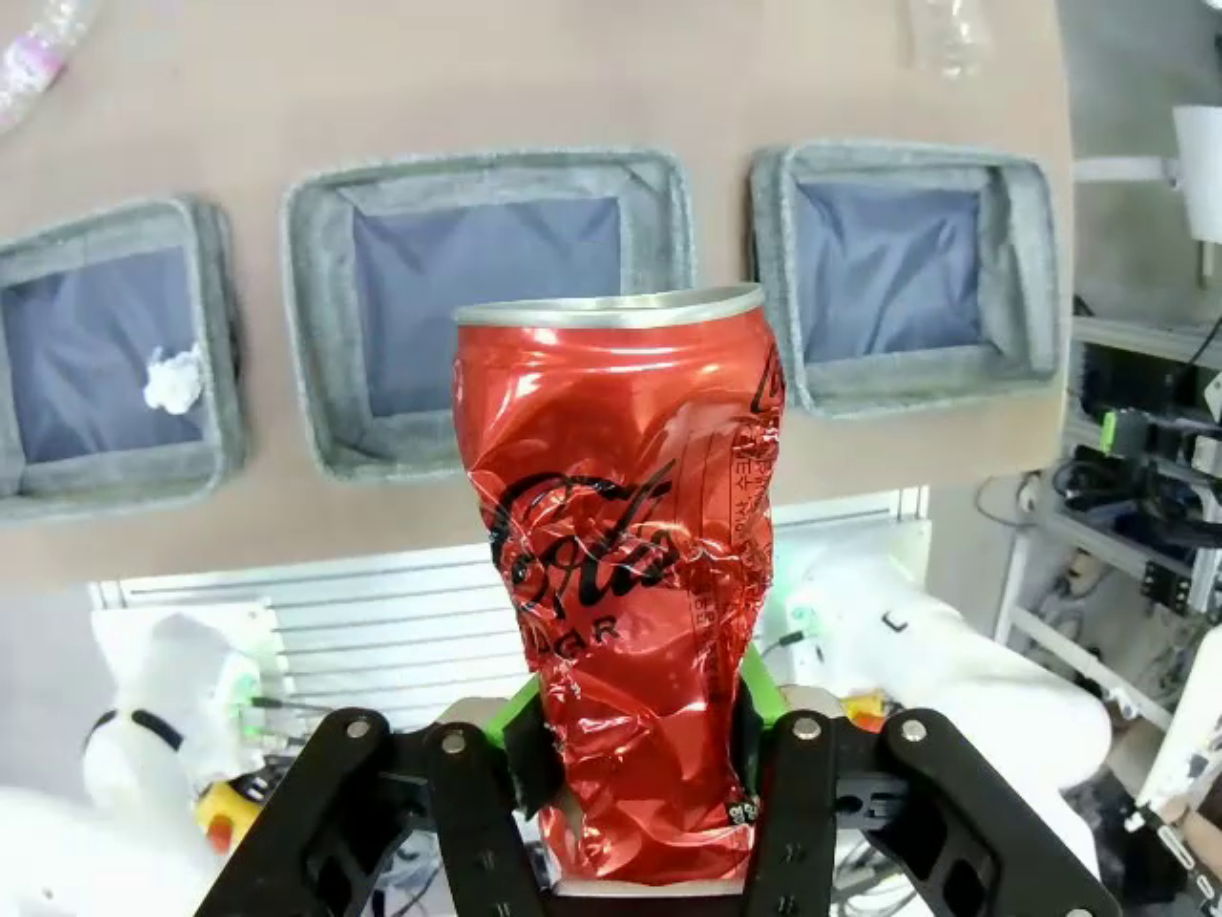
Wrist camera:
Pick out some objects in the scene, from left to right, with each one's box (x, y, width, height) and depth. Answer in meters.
- gray fabric basket: [0, 199, 244, 324], 0.445 m
- crumpled white paper: [143, 344, 61, 72], 0.467 m
- gray fabric basket: [283, 149, 412, 332], 0.494 m
- gray fabric basket: [752, 141, 312, 275], 0.589 m

